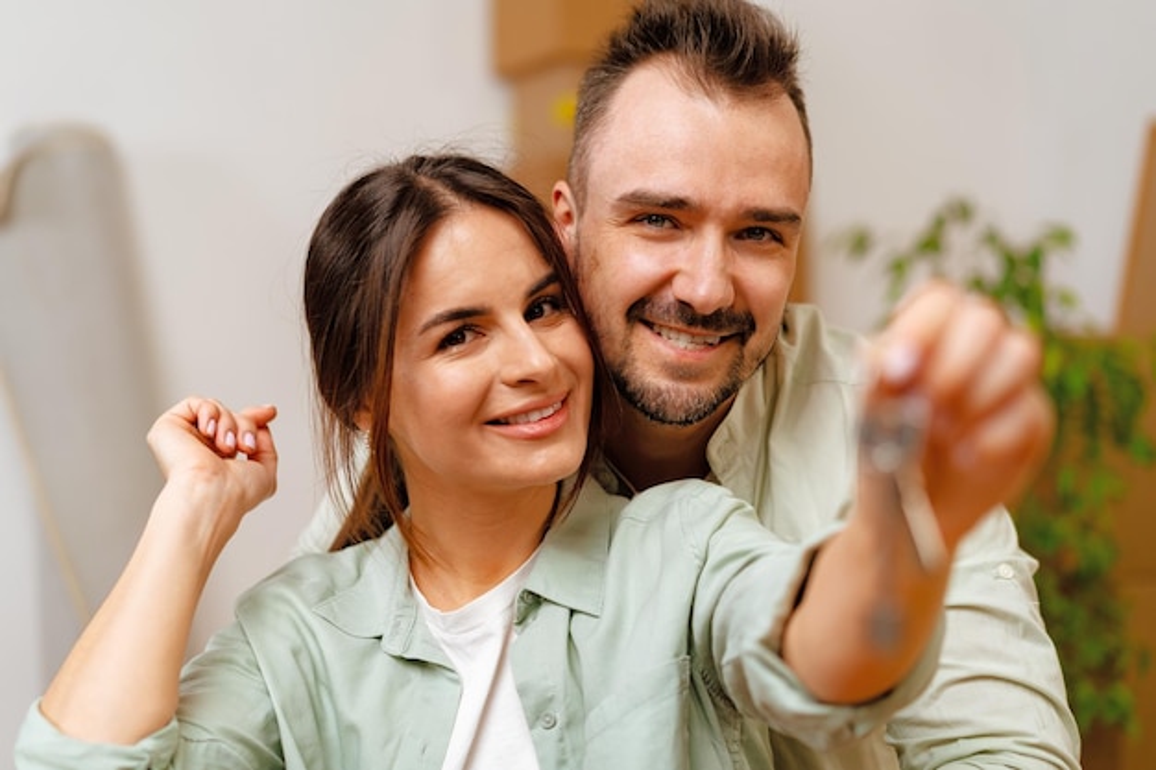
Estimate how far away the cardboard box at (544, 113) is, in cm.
249.4
